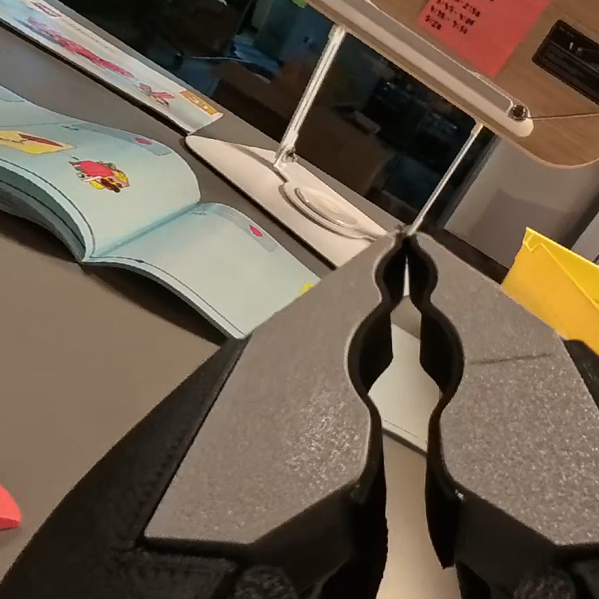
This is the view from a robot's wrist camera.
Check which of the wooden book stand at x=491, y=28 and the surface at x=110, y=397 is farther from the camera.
The wooden book stand at x=491, y=28.
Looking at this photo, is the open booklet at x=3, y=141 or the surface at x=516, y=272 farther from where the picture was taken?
The surface at x=516, y=272.
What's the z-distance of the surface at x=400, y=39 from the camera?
15.8 inches.
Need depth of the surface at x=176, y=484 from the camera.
3.0 inches.
